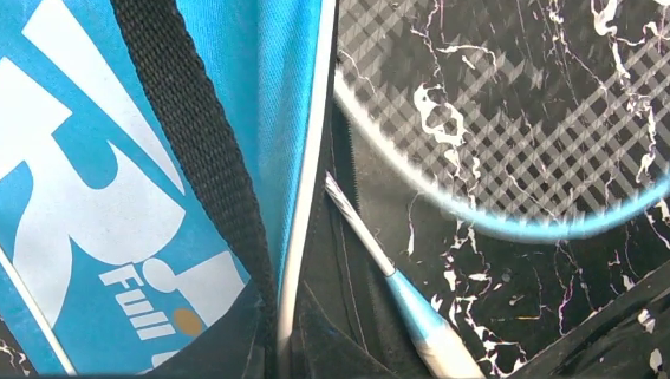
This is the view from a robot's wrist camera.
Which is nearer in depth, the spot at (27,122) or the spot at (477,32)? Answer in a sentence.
Of the spot at (27,122) and the spot at (477,32), nearest the camera position is the spot at (27,122).
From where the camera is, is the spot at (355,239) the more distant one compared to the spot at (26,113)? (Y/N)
Y
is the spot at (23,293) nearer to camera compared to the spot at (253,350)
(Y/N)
N
